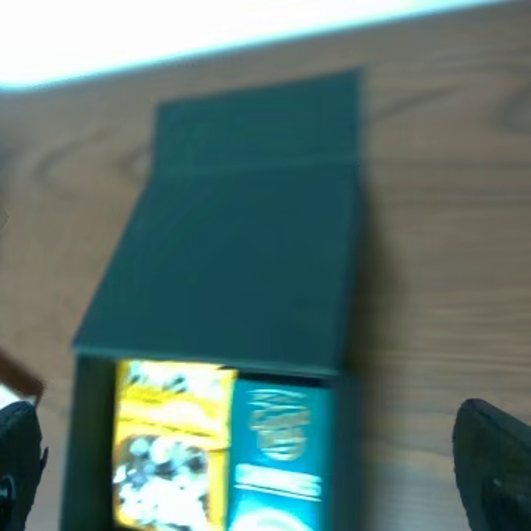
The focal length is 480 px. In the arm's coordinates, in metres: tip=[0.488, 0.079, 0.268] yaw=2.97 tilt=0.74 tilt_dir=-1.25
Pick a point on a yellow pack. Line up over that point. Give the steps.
Yellow pack: pixel (174, 396)
Spot straight below the gripper: (394, 388)
Offset right in the picture ≈ -0.162 m
Offset up in the picture ≈ -0.009 m
Picture right, in the arm's axes = (cos(yaw), sin(yaw)) = (cos(2.97), sin(2.97)) = (-0.985, 0.171)
Picture up, in the arm's axes = (-sin(yaw), cos(yaw)) = (-0.171, -0.985)
Move = offset right × picture right + offset up × picture up = -0.162 × (-0.985, 0.171) + (-0.009) × (-0.171, -0.985) = (0.161, -0.019) m
Target = tip + move = (0.488, 0.079) + (0.161, -0.019) = (0.649, 0.060) m
Distance to move = √(0.161² + (-0.019)²) = 0.162 m
Already lined up (within 0.02 m)? 0.162 ≥ 0.02, so no
